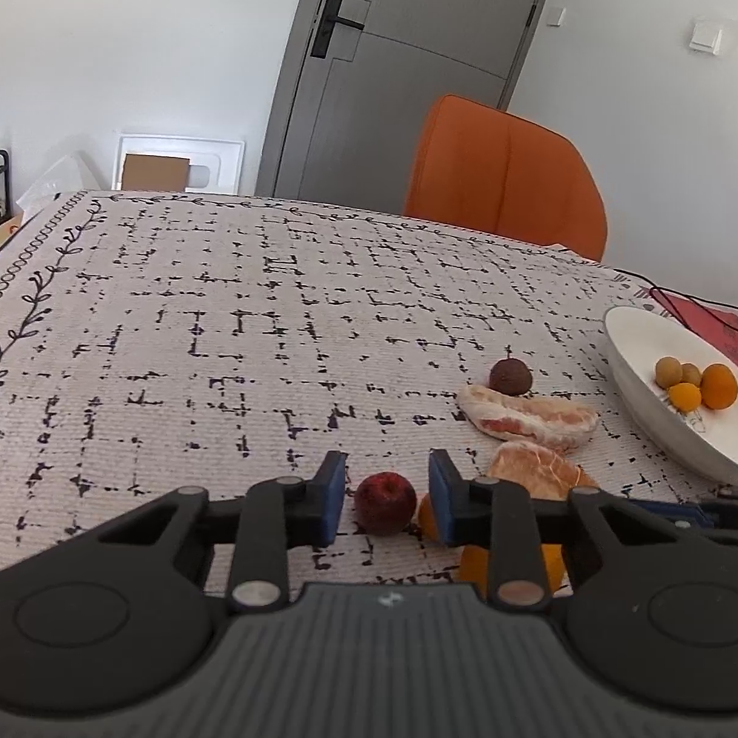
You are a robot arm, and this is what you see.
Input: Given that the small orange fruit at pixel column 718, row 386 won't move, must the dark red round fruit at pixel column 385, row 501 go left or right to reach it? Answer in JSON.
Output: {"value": "right"}
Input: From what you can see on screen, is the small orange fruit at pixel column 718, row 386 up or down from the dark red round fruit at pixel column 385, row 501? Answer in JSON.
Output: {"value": "up"}
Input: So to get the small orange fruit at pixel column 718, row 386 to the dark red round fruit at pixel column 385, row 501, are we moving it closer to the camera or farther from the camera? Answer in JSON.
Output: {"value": "closer"}
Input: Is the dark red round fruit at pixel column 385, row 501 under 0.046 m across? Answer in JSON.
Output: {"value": true}
